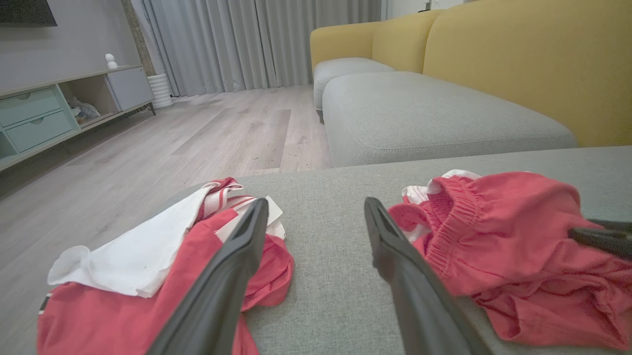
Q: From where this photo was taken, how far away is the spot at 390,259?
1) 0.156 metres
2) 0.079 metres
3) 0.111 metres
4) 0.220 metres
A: 2
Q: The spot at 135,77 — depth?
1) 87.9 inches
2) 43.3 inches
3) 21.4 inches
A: 1
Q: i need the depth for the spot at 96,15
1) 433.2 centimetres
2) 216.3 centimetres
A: 2
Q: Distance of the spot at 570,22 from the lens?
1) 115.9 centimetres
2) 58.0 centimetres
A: 2
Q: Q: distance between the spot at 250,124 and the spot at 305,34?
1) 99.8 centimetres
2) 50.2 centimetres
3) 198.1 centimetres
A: 3
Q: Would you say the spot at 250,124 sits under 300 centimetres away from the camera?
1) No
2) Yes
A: 2
